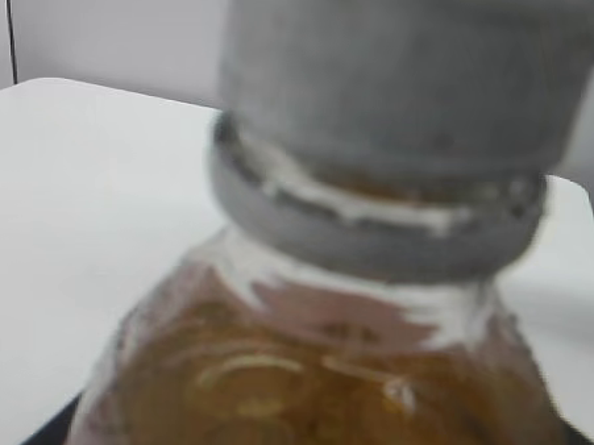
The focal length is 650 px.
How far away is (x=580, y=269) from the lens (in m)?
0.467

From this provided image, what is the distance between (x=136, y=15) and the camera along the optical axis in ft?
2.211

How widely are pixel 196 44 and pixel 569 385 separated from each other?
485 mm

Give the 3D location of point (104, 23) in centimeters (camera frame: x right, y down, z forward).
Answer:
(-20.4, -21.2, 68.8)

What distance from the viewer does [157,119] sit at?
0.640m

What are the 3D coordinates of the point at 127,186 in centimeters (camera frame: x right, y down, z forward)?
(-13.2, -2.8, 50.1)

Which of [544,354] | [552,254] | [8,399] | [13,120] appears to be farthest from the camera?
[13,120]

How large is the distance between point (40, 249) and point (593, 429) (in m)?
0.331

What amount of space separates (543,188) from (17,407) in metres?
0.470

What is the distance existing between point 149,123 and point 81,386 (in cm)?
37.0

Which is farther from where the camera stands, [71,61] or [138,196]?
[71,61]

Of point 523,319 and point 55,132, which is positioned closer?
point 523,319

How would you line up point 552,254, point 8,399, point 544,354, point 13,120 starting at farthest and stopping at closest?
point 13,120 → point 552,254 → point 544,354 → point 8,399

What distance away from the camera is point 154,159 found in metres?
0.553

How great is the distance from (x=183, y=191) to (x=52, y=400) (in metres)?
0.236

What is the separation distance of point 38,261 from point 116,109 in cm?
28.8

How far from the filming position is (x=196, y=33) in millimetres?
663

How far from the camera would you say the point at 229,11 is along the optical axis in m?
0.643

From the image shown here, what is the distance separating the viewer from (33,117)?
0.606 m

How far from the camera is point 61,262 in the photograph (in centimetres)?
39.8

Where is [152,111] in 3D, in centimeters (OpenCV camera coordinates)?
(-14.8, -11.4, 66.2)

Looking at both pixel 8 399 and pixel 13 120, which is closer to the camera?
pixel 8 399

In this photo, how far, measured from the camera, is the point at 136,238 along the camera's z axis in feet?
1.423
